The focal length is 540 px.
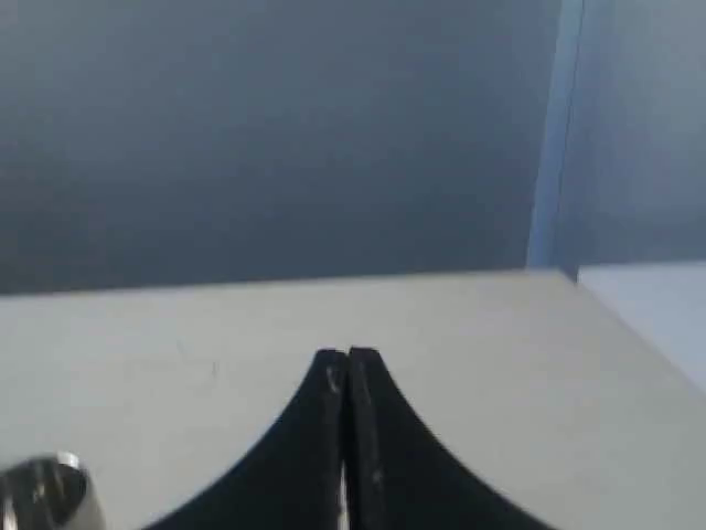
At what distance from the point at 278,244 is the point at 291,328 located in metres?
0.337

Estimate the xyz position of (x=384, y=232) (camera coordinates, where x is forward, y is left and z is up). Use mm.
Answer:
(924, -55, 17)

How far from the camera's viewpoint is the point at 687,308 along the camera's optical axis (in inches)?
26.01

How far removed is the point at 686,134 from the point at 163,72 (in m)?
0.761

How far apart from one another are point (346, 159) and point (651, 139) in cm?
45.2

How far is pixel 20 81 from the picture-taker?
2.708 feet

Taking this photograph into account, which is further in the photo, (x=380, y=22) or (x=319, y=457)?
(x=380, y=22)

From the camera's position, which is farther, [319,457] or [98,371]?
[98,371]

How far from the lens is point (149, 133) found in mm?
864

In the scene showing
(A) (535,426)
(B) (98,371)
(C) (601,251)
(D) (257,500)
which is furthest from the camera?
(C) (601,251)

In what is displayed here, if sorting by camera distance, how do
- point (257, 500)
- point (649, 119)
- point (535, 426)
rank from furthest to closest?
1. point (649, 119)
2. point (535, 426)
3. point (257, 500)

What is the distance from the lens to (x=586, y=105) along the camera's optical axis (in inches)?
33.63

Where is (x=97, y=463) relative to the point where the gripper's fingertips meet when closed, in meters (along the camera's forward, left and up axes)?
(0.294, 0.191, -0.135)

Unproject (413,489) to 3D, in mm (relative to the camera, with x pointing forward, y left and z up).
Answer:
(67, -8, -30)

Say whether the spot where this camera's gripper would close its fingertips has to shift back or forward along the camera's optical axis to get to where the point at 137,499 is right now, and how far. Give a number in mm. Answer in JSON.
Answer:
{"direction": "forward", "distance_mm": 261}

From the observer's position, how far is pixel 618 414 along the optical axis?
47.4 cm

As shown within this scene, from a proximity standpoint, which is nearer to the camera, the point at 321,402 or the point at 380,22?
the point at 321,402

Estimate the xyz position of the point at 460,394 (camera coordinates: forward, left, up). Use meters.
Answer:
(0.497, -0.099, -0.139)

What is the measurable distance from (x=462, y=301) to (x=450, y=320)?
5.4cm

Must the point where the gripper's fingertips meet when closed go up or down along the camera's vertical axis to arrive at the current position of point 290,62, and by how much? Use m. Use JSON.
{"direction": "up", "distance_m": 0.307}

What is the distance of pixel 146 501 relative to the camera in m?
0.379

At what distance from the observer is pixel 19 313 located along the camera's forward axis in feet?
2.119

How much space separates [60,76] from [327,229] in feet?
1.531

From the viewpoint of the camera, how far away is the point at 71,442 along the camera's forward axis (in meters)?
0.435

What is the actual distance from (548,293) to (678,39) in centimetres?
39.0

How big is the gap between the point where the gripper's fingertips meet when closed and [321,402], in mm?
30

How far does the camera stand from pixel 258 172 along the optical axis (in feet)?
2.924
